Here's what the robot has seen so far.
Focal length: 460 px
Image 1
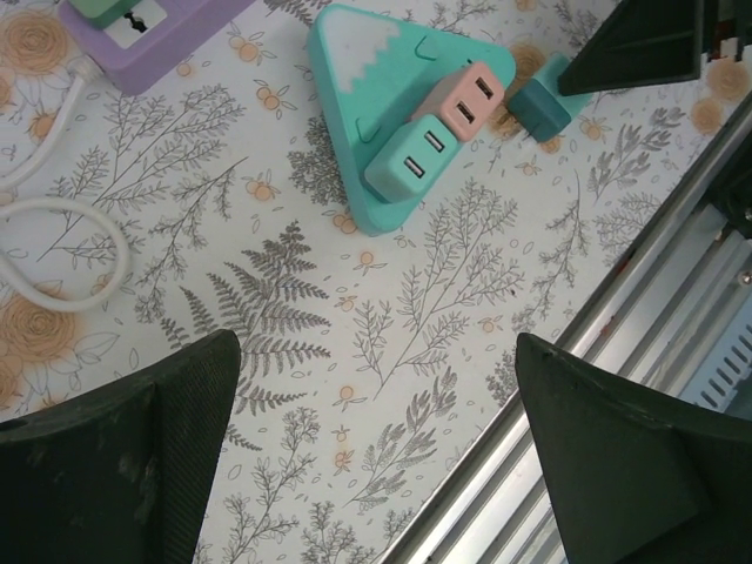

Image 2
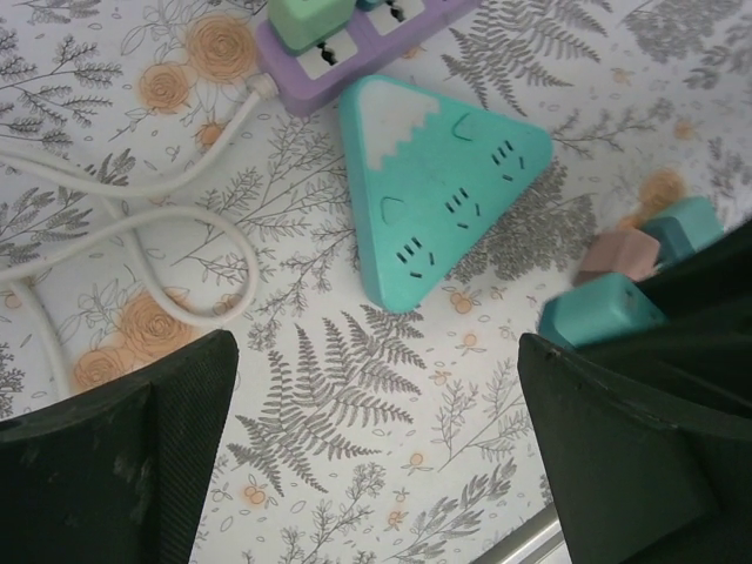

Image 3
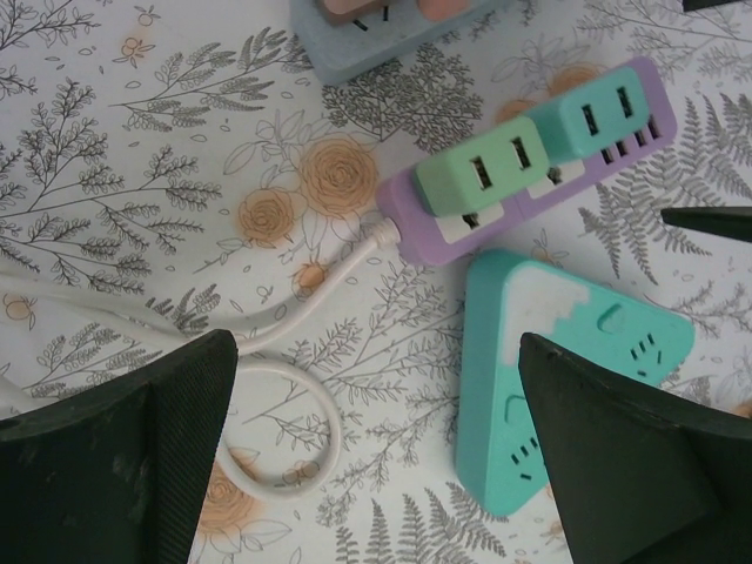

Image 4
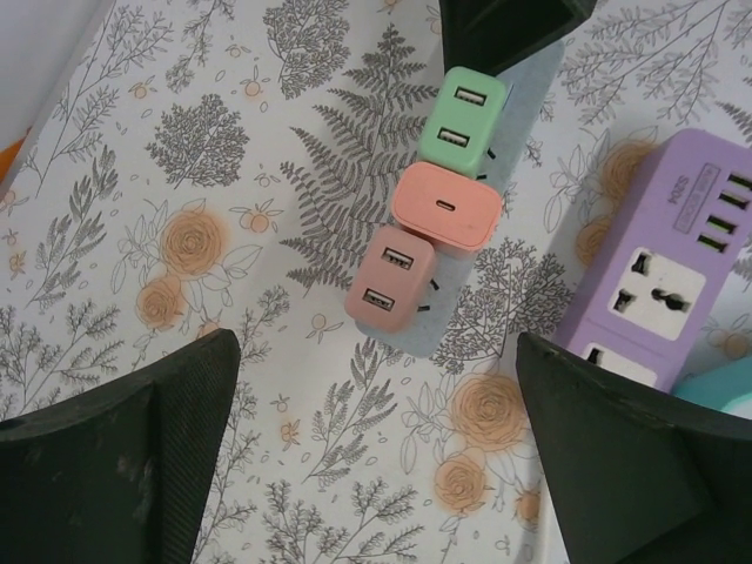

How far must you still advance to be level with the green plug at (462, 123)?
9 cm
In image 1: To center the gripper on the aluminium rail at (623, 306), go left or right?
right
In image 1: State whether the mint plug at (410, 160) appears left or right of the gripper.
right
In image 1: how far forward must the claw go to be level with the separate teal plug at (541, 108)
21 cm
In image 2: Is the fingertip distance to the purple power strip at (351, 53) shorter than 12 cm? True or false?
false
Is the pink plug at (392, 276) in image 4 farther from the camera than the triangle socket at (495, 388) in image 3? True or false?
false
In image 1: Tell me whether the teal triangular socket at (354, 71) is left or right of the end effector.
left
